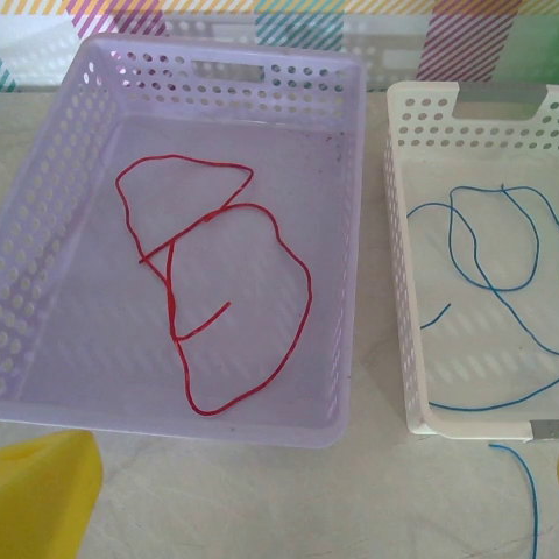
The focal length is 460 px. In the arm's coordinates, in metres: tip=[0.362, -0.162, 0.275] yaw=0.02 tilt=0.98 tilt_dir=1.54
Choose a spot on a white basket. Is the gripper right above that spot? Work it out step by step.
White basket: at (402, 245)
Spot straight below the gripper: (301, 516)
Offset right in the picture ≈ 0.065 m
Offset up in the picture ≈ 0.166 m
Picture right, in the arm's axes = (cos(yaw), sin(yaw)) = (cos(0.02), sin(0.02)) = (1.000, 0.020)
Picture up, in the arm's axes = (-sin(yaw), cos(yaw)) = (-0.020, 1.000)
Move = offset right · picture right + offset up · picture up = 0.065 · (1.000, 0.020) + 0.166 · (-0.020, 1.000) = (0.062, 0.167) m
Goal = tip + move = (0.362, -0.162) + (0.062, 0.167) = (0.424, 0.005) m
Distance to move = √(0.062² + 0.167²) = 0.178 m
Lined up (within 0.02 m)? 0.178 ≥ 0.02, so no
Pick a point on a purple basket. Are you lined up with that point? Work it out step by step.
Purple basket: at (353, 221)
Spot straight below the gripper: (301, 516)
Offset right in the picture ≈ 0.032 m
Offset up in the picture ≈ 0.184 m
Picture right, in the arm's axes = (cos(yaw), sin(yaw)) = (cos(0.02), sin(0.02)) = (1.000, 0.020)
Picture up, in the arm's axes = (-sin(yaw), cos(yaw)) = (-0.020, 1.000)
Move = offset right · picture right + offset up · picture up = 0.032 · (1.000, 0.020) + 0.184 · (-0.020, 1.000) = (0.028, 0.185) m
Goal = tip + move = (0.362, -0.162) + (0.028, 0.185) = (0.390, 0.023) m
Distance to move = √(0.028² + 0.185²) = 0.187 m
Lined up (within 0.02 m)? 0.187 ≥ 0.02, so no
